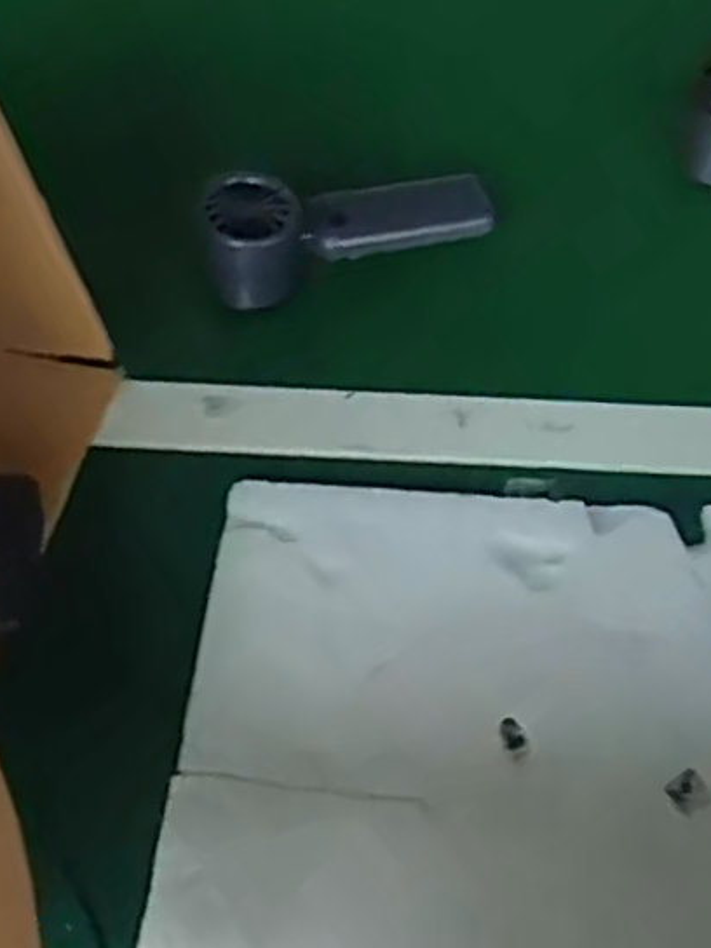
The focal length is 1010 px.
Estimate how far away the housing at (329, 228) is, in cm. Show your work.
Opposite edges: (209, 267), (479, 177)
Physical size ≈ 15.3 cm
Size in pixels = √((479 − 209)² + (267 − 177)²) = 285 px
Depth = focal length × physical size ÷ size in pixels = 1010 × 15.3 ÷ 285 = 54.2 cm
